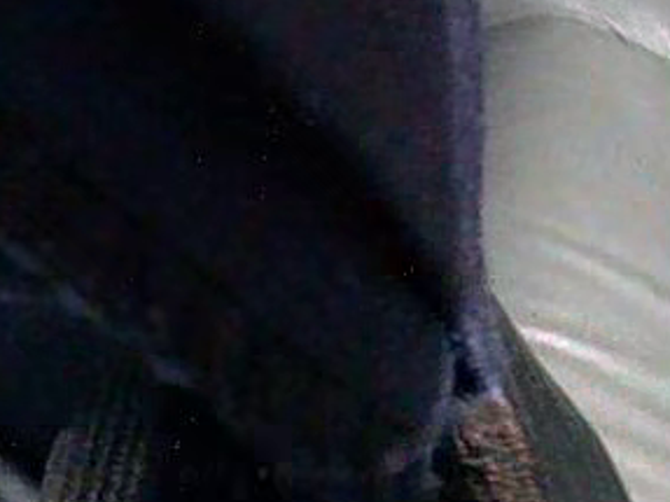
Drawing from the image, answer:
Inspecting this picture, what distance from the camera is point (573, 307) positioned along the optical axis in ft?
1.677

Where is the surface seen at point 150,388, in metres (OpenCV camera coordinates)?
(-0.014, 0.010, 0.072)

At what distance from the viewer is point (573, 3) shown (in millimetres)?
596

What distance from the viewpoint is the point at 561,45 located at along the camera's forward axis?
58.2cm

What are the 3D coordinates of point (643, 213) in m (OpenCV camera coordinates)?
(0.174, -0.023, 0.557)

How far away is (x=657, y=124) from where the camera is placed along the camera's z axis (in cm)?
58.9

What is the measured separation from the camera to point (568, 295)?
51.3 cm

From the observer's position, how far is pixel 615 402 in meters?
0.503

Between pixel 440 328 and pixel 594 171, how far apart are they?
0.505m

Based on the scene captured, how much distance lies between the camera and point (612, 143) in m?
0.563

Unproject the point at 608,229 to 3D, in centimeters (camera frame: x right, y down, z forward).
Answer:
(14.9, -1.3, 53.9)

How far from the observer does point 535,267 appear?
0.513m

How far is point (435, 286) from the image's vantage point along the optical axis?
2.60 inches
